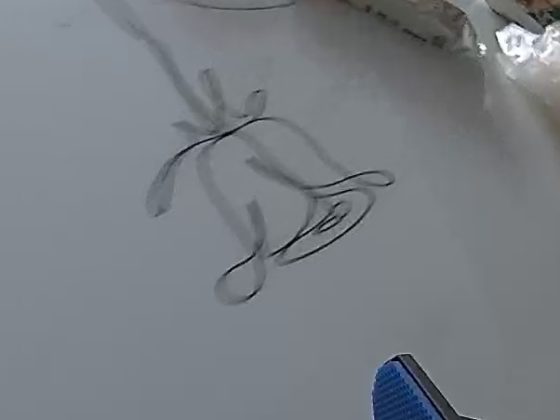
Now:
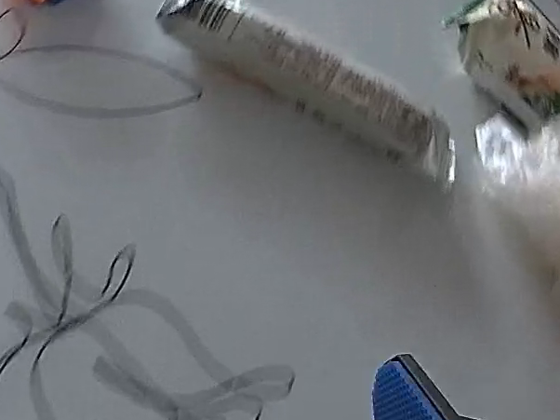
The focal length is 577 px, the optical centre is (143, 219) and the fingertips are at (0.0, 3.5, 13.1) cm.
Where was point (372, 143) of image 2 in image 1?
[422, 34]
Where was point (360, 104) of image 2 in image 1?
[413, 1]
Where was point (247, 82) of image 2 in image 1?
out of view
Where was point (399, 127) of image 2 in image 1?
[442, 16]
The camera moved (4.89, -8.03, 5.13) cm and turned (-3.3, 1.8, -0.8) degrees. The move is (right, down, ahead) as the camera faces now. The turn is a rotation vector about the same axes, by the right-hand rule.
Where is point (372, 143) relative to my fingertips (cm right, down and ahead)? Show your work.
Match in image 1: (422, 34)
Lens distortion: too large to triangulate
Depth ≈ 21.6 cm
Right of the camera ≈ 9.1 cm
Down from the camera ≈ -3.0 cm
From the fingertips = (right, down, depth) - fingertips = (9.1, -3.0, 21.6) - (0.0, 3.5, 13.1) = (9.1, -6.5, 8.5) cm
Is that point where the fingertips would close? no
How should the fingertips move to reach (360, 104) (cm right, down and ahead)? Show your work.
Match in image 1: (413, 1)
Lens distortion: too large to triangulate
Depth ≈ 19.9 cm
Right of the camera ≈ 8.0 cm
Down from the camera ≈ -4.2 cm
From the fingertips = (right, down, depth) - fingertips = (8.0, -4.2, 19.9) - (0.0, 3.5, 13.1) = (8.0, -7.7, 6.8) cm
Is that point where the fingertips would close? no
